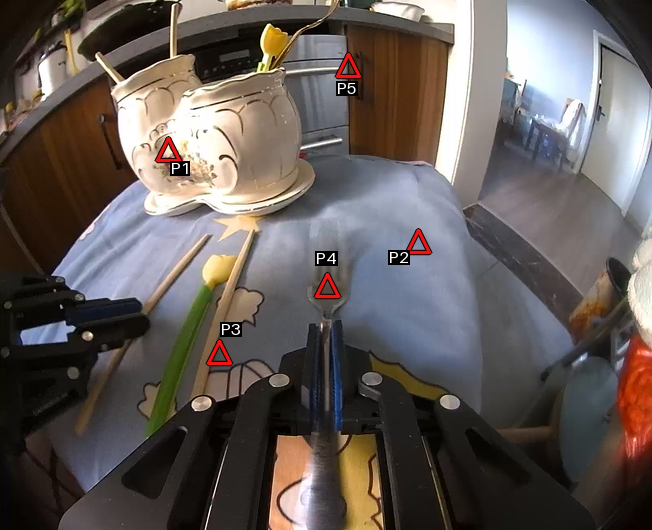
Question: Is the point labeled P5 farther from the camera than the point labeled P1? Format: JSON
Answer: {"value": true}

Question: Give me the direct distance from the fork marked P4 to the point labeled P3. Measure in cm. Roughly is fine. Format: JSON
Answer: {"value_cm": 7}

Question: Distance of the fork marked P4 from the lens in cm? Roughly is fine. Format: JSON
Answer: {"value_cm": 15}

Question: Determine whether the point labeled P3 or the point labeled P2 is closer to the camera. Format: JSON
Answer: {"value": "point labeled P3"}

